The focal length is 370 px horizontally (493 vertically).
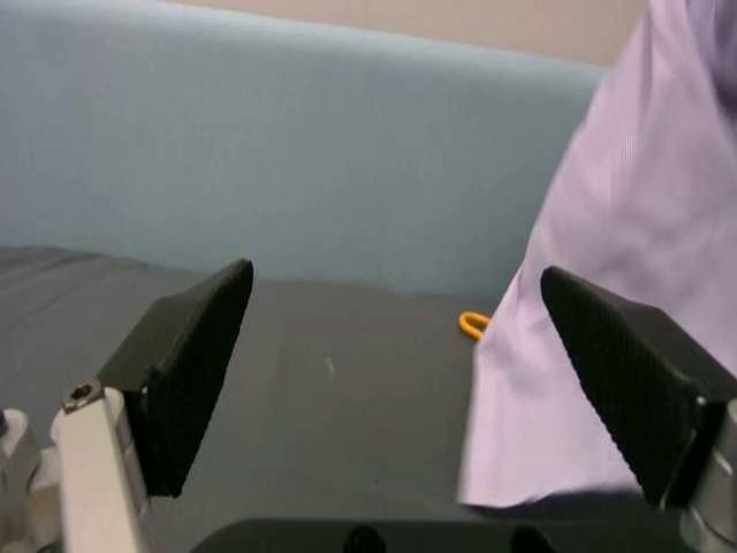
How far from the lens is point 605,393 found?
9.9 cm

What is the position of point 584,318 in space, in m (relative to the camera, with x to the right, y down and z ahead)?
(0.063, 0.009, 0.107)

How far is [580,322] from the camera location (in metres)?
0.11

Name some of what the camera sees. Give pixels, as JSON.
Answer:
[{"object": "cloth", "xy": [636, 236]}]

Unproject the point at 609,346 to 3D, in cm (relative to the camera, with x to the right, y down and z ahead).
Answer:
(6.4, 1.3, 9.8)

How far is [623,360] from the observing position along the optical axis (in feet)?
0.30

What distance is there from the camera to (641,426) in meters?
0.09

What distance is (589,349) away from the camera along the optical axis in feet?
0.34

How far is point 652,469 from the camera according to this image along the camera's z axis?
0.279 feet

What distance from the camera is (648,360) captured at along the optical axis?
3.35 inches

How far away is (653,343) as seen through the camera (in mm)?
86
